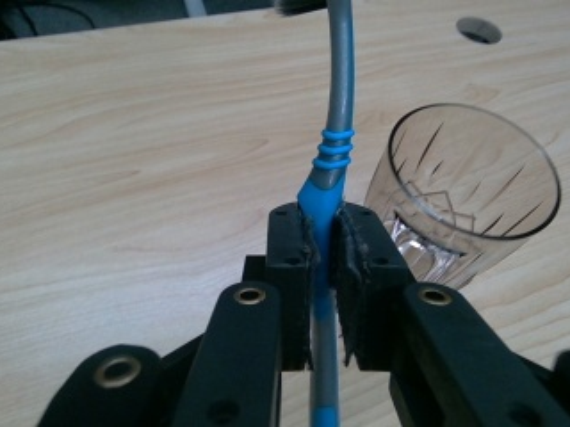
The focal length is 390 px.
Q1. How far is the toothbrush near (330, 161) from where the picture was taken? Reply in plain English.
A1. The toothbrush near (330, 161) has a depth from the camera of 9.8 cm.

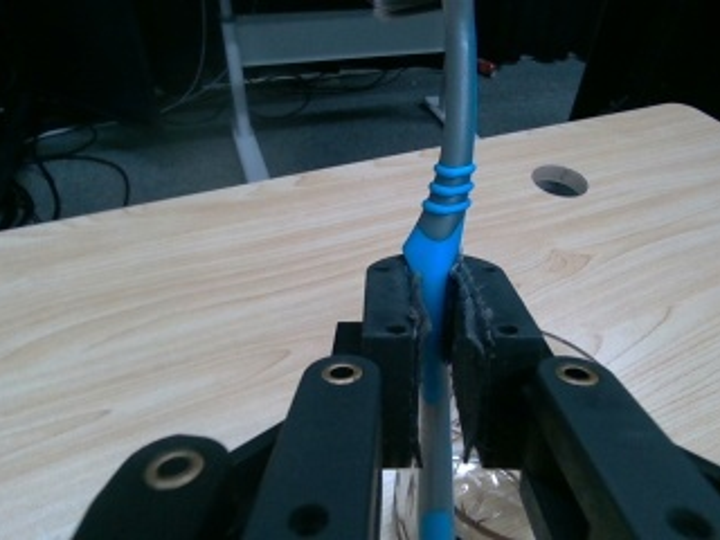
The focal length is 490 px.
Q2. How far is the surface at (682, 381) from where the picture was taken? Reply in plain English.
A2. The surface at (682, 381) has a depth from the camera of 28.1 cm.

